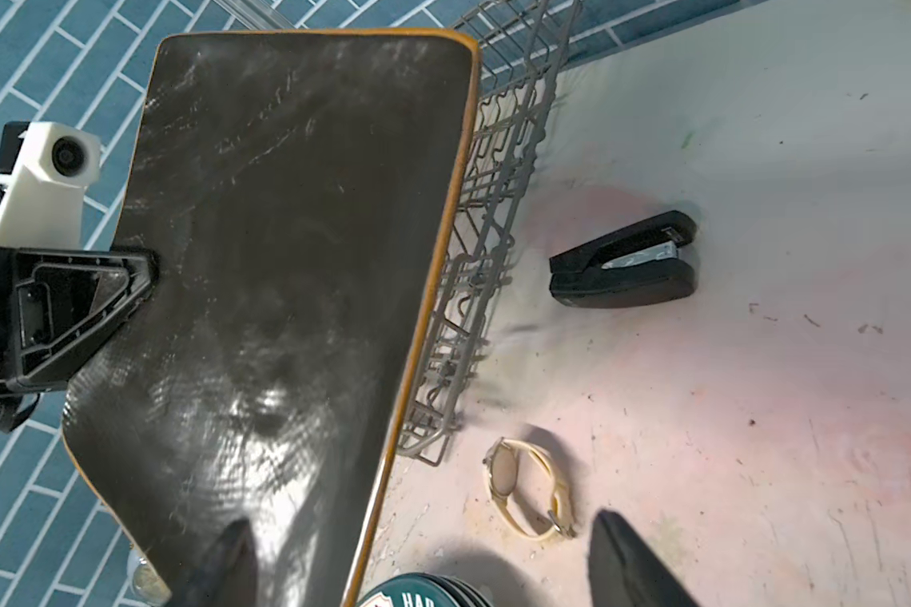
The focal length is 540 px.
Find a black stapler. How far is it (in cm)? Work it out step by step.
Position in the image: (623, 269)
Edge pixels: (549, 285), (677, 253)
Size in the image = sqrt((677 - 549)^2 + (285 - 253)^2) = 132 px
Physical size: about 9.0 cm
Depth = focal length * physical size / size in the image = 540 * 9.0 / 132 = 36.8 cm
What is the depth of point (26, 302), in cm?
25.6
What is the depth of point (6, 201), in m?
0.26
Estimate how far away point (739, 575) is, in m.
0.26
